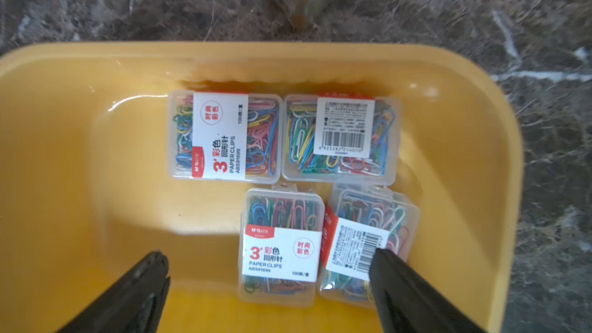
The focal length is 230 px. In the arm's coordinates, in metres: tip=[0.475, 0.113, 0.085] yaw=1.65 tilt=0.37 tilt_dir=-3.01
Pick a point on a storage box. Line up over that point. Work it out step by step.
Storage box: at (53, 143)
Going straight down, the gripper lands at: (272, 214)
Offset right in the image ≈ -0.127 m
Offset up in the image ≈ 0.041 m
Image right, in the arm's axes = (cos(yaw), sin(yaw)) = (cos(1.65), sin(1.65)) = (-0.079, 0.997)
Image up, in the arm's axes = (-sin(yaw), cos(yaw)) = (-0.997, -0.079)
Move = offset right * image right + offset up * image up = -0.127 * (-0.079, 0.997) + 0.041 * (-0.997, -0.079) = (-0.031, -0.130) m
Target = tip + move = (0.475, 0.113) + (-0.031, -0.130) = (0.444, -0.017) m
Length of the move = sqrt((-0.031)^2 + (-0.130)^2) = 0.134 m
Lined up before the move (within 0.02 m)? 0.134 >= 0.02, so no
